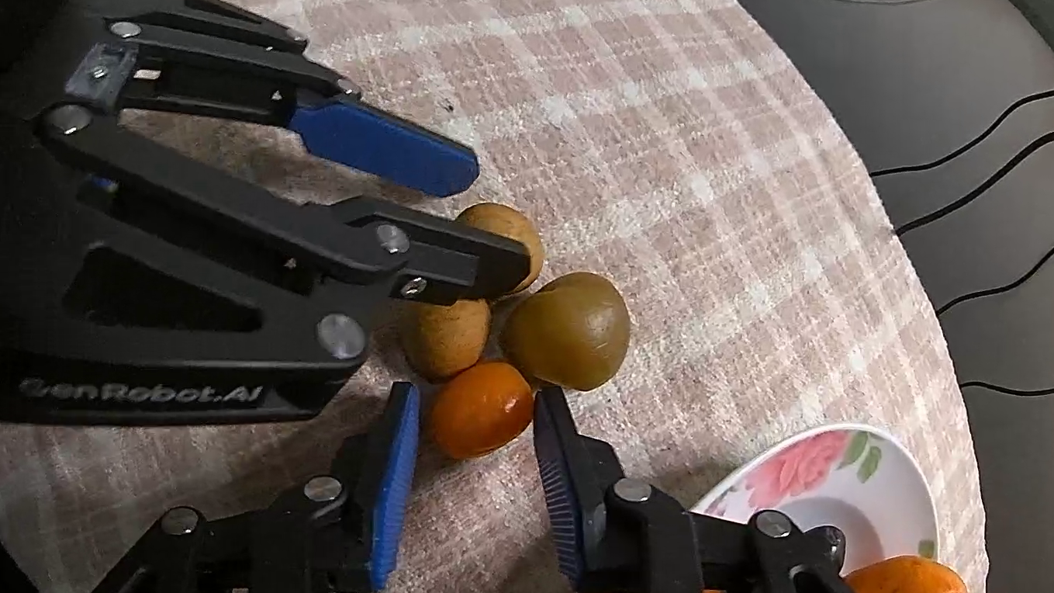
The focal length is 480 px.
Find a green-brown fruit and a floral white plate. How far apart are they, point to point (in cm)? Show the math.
Green-brown fruit: at (568, 336), depth ~ 12.1 cm
Floral white plate: at (848, 476), depth ~ 11.3 cm
Offset in the image plane ~ 11.5 cm
Depth offset = 12.1 - 11.3 = 0.8 cm
Distance = sqrt(offset in the image plane**2 + depth offset**2) = sqrt(11.5**2 + 0.8**2) = 11.5 cm
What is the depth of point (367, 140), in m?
0.122
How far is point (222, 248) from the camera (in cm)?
6.7
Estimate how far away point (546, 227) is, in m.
0.157
